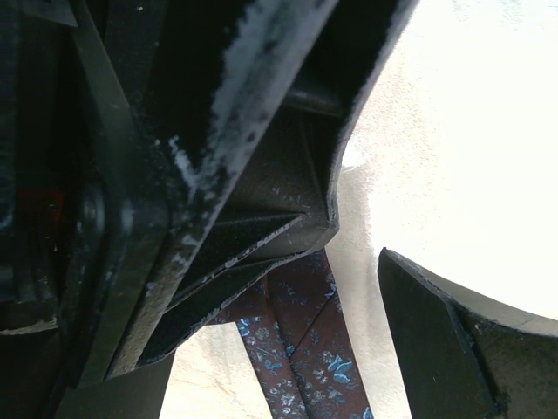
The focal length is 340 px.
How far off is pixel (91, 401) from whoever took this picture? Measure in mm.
Around 75 millimetres.
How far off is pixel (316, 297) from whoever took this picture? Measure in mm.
Around 163 millimetres.
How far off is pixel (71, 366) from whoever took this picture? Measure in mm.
Around 61 millimetres.
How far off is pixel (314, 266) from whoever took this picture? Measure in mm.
Around 160 millimetres.
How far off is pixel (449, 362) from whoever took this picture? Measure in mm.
Around 85 millimetres.
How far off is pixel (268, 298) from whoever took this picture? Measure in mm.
Around 163 millimetres.
